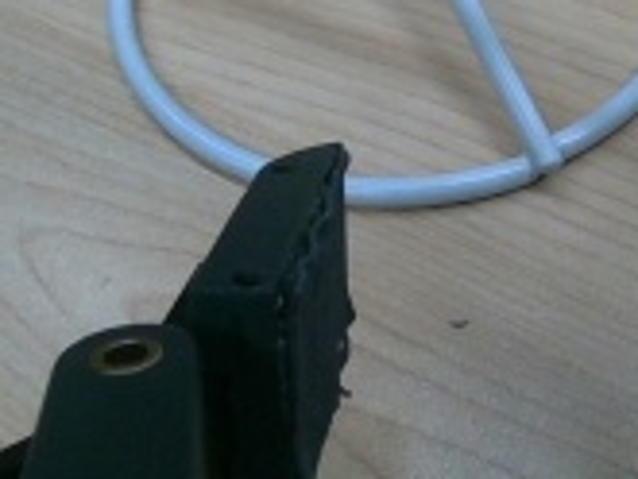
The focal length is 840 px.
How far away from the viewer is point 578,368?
13.8 cm

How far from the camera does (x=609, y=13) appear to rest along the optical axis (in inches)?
6.91

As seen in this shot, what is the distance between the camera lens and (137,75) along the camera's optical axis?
180 mm

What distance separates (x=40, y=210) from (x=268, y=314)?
112mm

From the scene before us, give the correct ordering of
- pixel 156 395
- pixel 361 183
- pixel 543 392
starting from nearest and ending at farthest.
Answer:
1. pixel 156 395
2. pixel 543 392
3. pixel 361 183

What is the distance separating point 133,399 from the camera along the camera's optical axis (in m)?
0.065

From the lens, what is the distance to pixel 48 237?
168 millimetres

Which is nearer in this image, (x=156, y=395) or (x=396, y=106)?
(x=156, y=395)

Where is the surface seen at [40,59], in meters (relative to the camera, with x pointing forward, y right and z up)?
(0.192, -0.060, 0.040)

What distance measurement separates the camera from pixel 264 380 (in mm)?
73

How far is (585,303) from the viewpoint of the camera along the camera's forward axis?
14.4cm

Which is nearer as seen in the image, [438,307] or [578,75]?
[438,307]

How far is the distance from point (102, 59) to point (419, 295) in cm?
9.0

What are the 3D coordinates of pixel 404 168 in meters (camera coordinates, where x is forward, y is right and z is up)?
(0.164, 0.017, 0.014)

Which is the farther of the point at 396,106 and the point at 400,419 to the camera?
the point at 396,106

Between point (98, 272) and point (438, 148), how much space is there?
67 mm

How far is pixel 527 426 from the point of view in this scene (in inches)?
5.31

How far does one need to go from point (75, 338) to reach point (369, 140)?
64 mm

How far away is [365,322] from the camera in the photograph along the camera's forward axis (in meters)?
0.149

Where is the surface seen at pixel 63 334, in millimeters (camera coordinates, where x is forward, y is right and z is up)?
(157, -43, -16)

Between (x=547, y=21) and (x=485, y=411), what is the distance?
0.088 metres

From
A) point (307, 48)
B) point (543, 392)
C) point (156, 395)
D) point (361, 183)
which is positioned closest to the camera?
point (156, 395)

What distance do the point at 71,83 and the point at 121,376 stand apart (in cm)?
13.3
